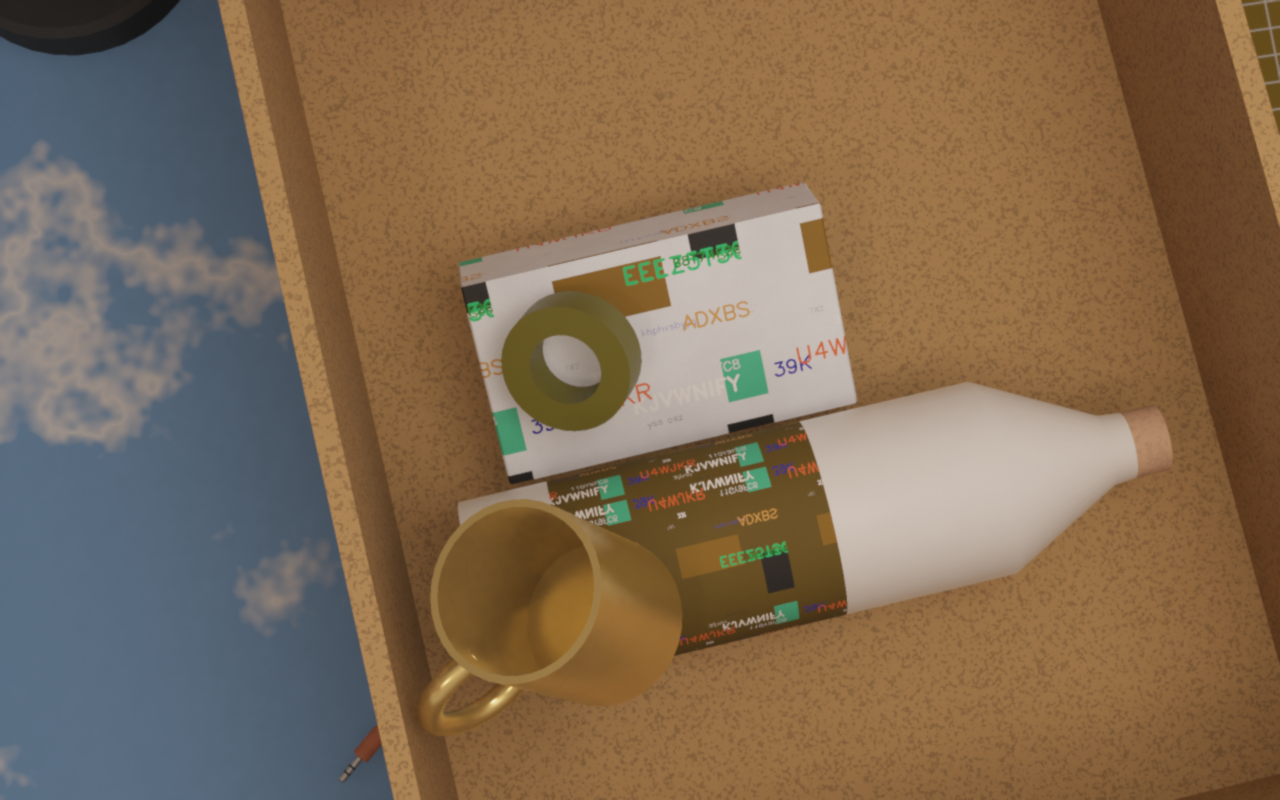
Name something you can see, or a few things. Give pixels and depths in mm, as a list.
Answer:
- bottle (859, 503): 961 mm
- mug (540, 607): 949 mm

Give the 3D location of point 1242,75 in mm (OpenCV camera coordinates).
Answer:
(241, -130, 905)

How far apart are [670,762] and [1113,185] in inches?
13.45

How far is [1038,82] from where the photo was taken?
1.076 metres

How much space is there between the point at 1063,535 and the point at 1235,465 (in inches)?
3.31

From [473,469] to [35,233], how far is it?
23.7 centimetres

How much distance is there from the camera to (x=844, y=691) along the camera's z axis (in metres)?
1.037

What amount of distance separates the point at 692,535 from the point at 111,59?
1.223 feet

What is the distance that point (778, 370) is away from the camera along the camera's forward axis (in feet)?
3.321

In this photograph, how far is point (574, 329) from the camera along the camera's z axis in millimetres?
962

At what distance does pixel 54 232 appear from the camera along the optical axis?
1.069m

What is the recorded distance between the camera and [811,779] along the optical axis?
3.385 feet

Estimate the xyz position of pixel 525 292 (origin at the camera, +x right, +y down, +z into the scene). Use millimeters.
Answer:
(-50, -47, 987)

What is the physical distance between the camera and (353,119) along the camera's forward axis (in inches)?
42.28

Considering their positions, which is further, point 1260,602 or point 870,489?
point 1260,602

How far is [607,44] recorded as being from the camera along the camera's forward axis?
1.079m

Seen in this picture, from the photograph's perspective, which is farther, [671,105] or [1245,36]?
[671,105]
